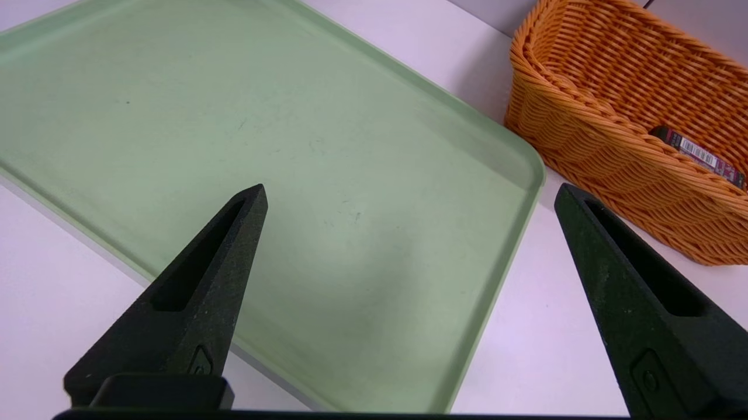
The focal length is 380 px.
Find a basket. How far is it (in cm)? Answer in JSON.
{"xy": [616, 76], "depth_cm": 38.7}
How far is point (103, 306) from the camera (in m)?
0.204
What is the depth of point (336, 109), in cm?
31.4
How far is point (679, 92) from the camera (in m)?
0.371
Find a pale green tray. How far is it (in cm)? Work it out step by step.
Location: (180, 101)
Endpoints: (24, 26), (489, 313)
Span in pixels = sqrt((489 - 24)^2 + (313 - 26)^2) = 546 px
Actual span: about 38.2 cm
Depth = focal length * actual span / span in pixels = 380 * 38.2 / 546 = 26.6 cm
